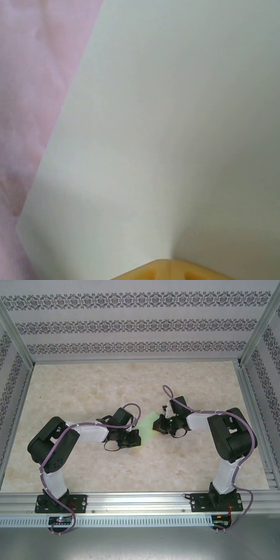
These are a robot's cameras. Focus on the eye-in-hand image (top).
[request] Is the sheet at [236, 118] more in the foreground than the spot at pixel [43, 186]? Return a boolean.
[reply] true
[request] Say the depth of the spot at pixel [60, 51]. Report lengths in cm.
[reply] 11.1
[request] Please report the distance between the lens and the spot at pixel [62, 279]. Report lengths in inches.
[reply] 6.1
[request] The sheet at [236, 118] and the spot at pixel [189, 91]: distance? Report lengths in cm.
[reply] 1.3
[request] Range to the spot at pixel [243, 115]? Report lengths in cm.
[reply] 6.5
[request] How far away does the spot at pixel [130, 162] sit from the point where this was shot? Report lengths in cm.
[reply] 9.6
